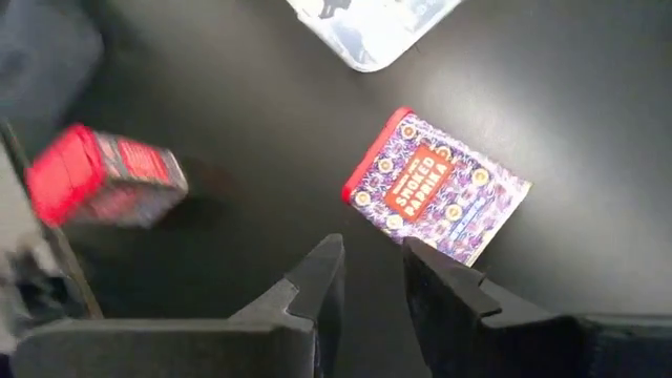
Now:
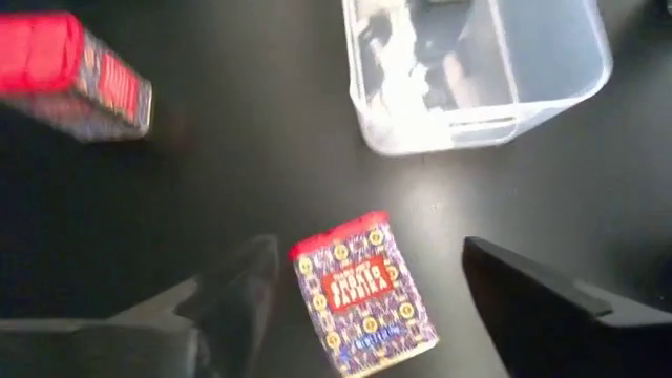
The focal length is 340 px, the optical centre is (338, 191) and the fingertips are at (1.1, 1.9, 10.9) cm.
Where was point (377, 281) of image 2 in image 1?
[434, 169]
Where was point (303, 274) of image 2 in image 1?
[365, 206]
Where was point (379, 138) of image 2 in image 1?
[362, 54]
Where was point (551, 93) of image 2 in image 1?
out of view
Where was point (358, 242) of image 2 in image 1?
[395, 146]
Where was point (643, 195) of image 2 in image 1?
out of view
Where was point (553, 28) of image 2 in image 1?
out of view
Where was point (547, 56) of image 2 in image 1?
out of view
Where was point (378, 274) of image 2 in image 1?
[432, 162]
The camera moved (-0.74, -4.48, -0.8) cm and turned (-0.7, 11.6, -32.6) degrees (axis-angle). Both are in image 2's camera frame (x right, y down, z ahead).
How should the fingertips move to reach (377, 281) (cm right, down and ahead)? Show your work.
In image 1: (434, 169)
Lens distortion: small
Without the rotation = (434, 169) rotated by (0.7, -11.6, 32.6) degrees = (364, 200)
Disparity in y = 200 - 281 = -81 px
Pixels from centre = 200 - 191 = 9 px
Depth = (focal length × move down - pixels from centre × move ahead) / disparity = (340 × (-4.48) - 9 × (-0.8)) / (-81) = (-1523.2 - (-7.2)) / (-81) = -1516 / (-81) = 18.7 cm
Right of the camera = (x - centre x) × depth / focal length = (377 - 338) × 18.7 / 340 = 2.1 cm
Down from the camera = (y - centre y) × depth / focal length = (281 - 191) × 18.7 / 340 = 5.0 cm
Offset = (right, down, depth) - fingertips = (2.1, 5.0, 18.7) - (1.1, 1.9, 10.9) = (1.0, 3.1, 7.8) cm
If I closed now, would that point be between the fingertips? no
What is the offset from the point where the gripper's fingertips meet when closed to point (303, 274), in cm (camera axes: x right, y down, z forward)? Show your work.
In image 1: (365, 206)
Lens distortion: small
Without the rotation = (365, 206) rotated by (0.7, -11.6, 32.6) degrees = (288, 195)
Disparity in y = 195 - 274 = -79 px
Pixels from centre = 195 - 191 = 4 px
Depth = (focal length × move down - pixels from centre × move ahead) / disparity = (340 × (-4.48) - 4 × (-0.8)) / (-79) = (-1523.2 - (-3.2)) / (-79) = -1520 / (-79) = 19.2 cm
Right of the camera = (x - centre x) × depth / focal length = (303 - 338) × 19.2 / 340 = -2.0 cm
Down from the camera = (y - centre y) × depth / focal length = (274 - 191) × 19.2 / 340 = 4.7 cm
Offset = (right, down, depth) - fingertips = (-2.0, 4.7, 19.2) - (1.1, 1.9, 10.9) = (-3.1, 2.8, 8.3) cm
If I closed now, would that point be between the fingertips? no
